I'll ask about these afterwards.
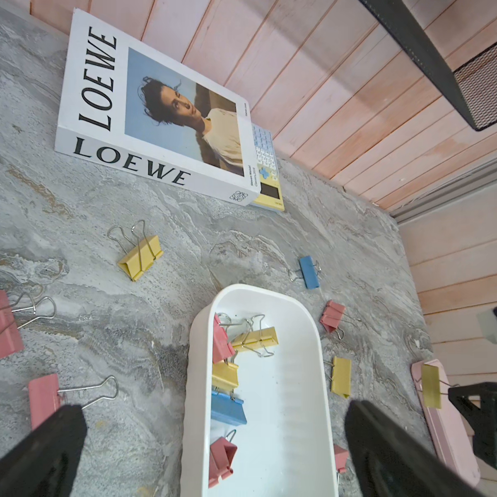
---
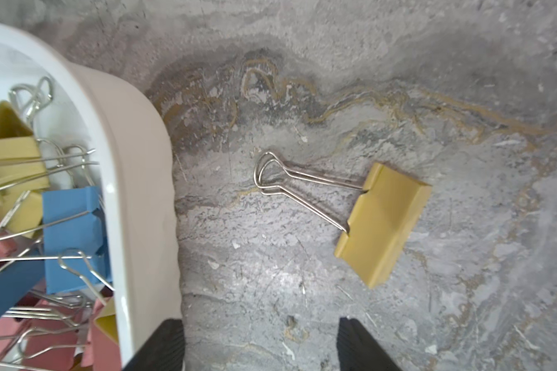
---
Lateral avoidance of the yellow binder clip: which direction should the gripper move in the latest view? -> left
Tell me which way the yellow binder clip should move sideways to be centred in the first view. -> right
